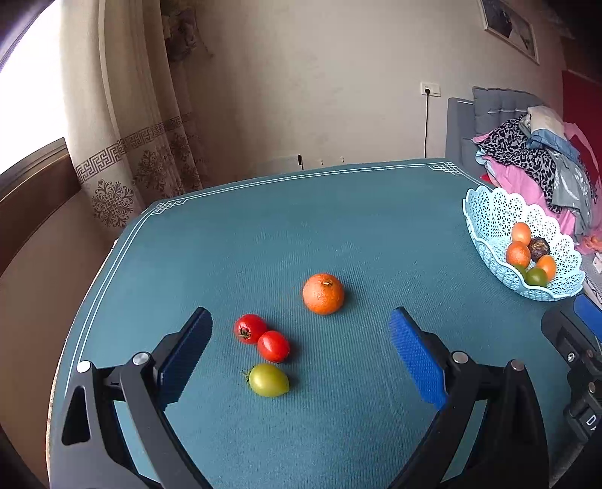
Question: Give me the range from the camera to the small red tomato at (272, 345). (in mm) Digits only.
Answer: 176

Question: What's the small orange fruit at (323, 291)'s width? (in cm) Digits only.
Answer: 3.8

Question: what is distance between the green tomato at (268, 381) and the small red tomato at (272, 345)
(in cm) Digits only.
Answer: 3.2

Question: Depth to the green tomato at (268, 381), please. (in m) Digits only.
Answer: 0.151

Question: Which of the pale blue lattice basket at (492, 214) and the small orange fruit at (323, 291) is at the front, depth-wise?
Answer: small orange fruit

